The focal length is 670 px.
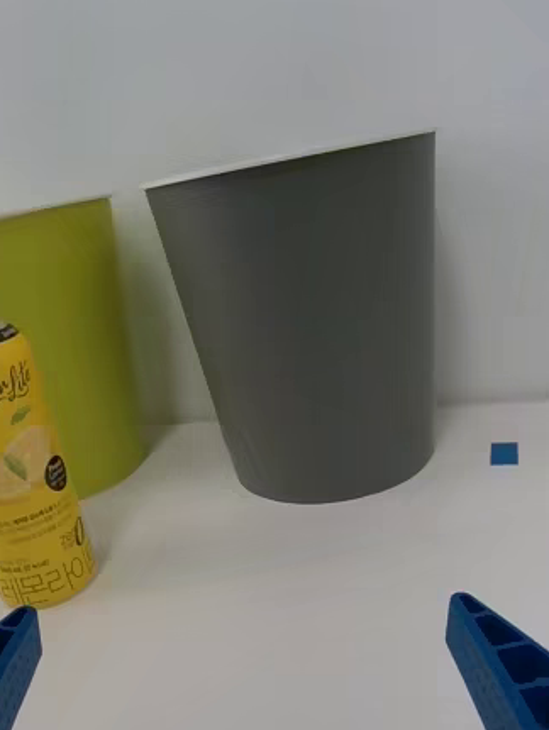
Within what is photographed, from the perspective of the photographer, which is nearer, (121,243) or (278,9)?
(278,9)

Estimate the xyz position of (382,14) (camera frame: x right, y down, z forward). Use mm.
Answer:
(79, -258, 518)

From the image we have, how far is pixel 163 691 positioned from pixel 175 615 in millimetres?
60

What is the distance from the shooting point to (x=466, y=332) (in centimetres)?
58.7

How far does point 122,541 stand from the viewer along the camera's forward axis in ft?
1.50

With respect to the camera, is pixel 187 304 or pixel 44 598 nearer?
pixel 44 598

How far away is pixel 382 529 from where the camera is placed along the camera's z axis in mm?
422

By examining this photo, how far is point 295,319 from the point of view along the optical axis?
422 mm

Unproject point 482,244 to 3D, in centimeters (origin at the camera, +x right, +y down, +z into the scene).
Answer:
(16.9, -9.7, 56.0)

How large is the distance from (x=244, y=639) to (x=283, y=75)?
0.43m

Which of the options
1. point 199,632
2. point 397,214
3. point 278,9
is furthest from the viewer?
point 278,9

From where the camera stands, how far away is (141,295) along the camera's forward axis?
0.64m

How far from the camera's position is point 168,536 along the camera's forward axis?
0.46 metres

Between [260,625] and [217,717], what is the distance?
0.06 metres

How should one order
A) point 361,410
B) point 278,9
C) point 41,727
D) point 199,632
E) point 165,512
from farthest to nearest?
point 278,9, point 165,512, point 361,410, point 199,632, point 41,727

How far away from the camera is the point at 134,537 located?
1.514 feet

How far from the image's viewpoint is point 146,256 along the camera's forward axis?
0.62 m

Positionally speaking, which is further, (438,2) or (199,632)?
(438,2)

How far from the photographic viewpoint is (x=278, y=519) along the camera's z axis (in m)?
0.45

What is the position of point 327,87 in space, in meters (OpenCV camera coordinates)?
(0.041, -0.216, 0.542)

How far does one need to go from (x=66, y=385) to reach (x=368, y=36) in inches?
13.79

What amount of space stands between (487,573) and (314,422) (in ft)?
0.48

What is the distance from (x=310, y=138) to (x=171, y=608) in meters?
0.38
